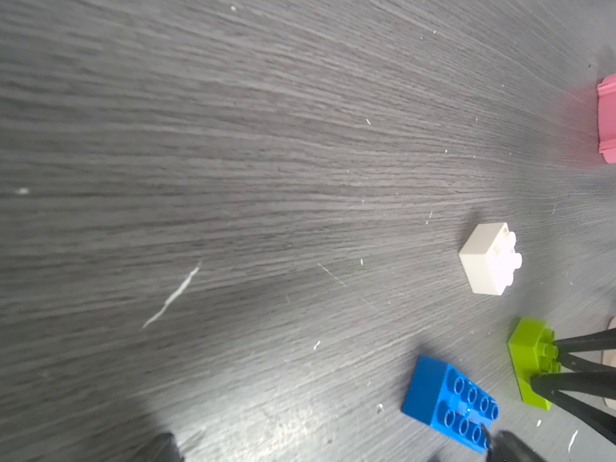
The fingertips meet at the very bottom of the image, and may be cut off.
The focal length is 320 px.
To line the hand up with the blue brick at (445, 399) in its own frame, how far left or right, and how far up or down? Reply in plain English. The sideways and vertical offset from the gripper's axis to the blue brick at (445, 399) is 2.3 inches to the right and 1.5 inches down.
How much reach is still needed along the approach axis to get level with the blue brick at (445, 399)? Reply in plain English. Depth-wise, along the approach, the blue brick at (445, 399) lies in front of the fingers by 2.1 inches.
